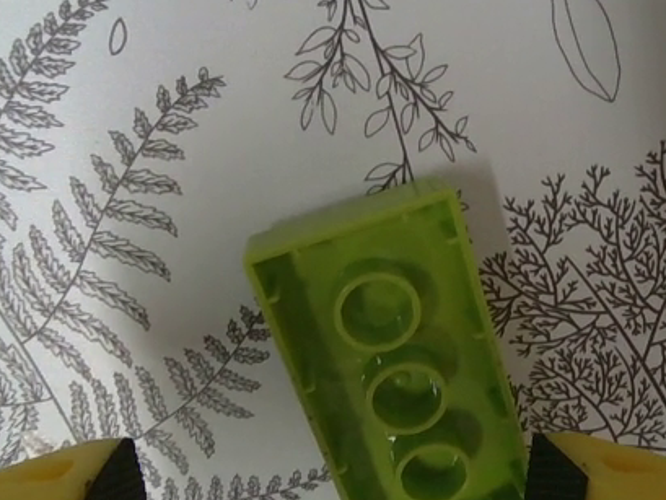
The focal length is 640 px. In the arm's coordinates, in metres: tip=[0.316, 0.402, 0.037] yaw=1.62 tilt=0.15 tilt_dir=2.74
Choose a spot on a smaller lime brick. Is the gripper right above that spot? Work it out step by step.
Smaller lime brick: at (365, 282)
Where the gripper would land: (330, 414)
Gap right in the image ≈ 0.006 m
Gap up in the image ≈ 0.024 m
Image right, in the arm's axes = (cos(yaw), sin(yaw)) = (cos(1.62), sin(1.62)) = (-0.049, 0.999)
Image up, in the arm's axes = (-sin(yaw), cos(yaw)) = (-0.999, -0.049)
Move = gap right × image right + gap up × image up = 0.006 × (-0.049, 0.999) + 0.024 × (-0.999, -0.049) = (-0.024, 0.005) m
New position = tip + move = (0.316, 0.402) + (-0.024, 0.005) = (0.292, 0.407) m
Length of the move = √((-0.024)² + 0.005²) = 0.025 m
Lined up (within 0.02 m)? 0.025 ≥ 0.02, so no
